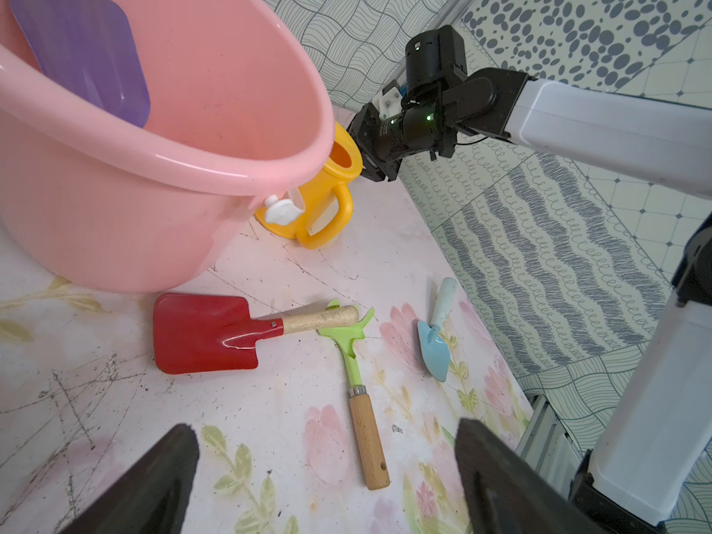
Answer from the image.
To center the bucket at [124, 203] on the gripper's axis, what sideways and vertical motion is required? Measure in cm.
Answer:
left 9.9 cm; up 4.6 cm
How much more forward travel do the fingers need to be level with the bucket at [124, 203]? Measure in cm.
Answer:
8.4 cm
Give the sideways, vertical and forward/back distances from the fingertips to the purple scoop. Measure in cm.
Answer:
left 17.1 cm; up 12.7 cm; forward 19.4 cm
